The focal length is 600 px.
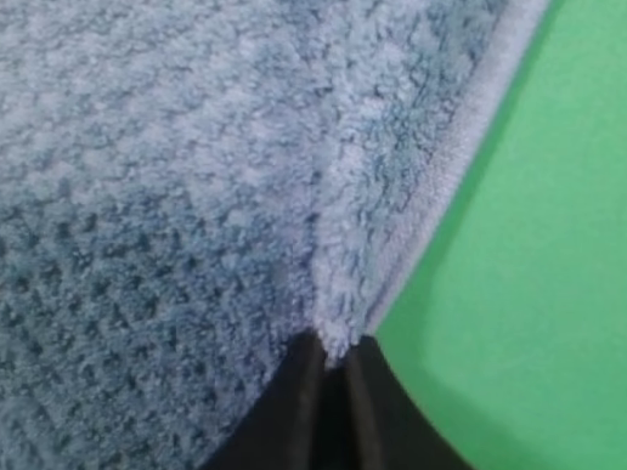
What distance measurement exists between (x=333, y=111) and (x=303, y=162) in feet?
0.037

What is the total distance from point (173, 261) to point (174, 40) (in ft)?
0.143

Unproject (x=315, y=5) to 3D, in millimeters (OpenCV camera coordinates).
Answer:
(0, -43, 110)

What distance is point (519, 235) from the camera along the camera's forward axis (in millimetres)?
115

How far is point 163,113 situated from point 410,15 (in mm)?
51

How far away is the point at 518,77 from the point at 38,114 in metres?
0.093

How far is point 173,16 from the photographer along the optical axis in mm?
115

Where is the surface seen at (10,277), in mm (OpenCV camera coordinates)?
(-62, 9, 127)

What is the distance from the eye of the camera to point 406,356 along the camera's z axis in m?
0.123

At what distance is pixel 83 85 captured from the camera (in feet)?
0.392

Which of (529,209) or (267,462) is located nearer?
(267,462)

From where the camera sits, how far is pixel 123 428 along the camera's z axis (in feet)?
0.421

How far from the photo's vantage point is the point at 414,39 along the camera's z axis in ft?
0.348

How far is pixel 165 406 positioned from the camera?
12.7 centimetres

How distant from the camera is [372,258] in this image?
0.372ft

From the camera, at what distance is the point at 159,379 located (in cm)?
12.6

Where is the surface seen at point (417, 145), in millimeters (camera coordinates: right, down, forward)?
(19, -17, 110)

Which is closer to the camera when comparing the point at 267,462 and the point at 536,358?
the point at 267,462

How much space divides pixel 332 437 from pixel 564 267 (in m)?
0.055
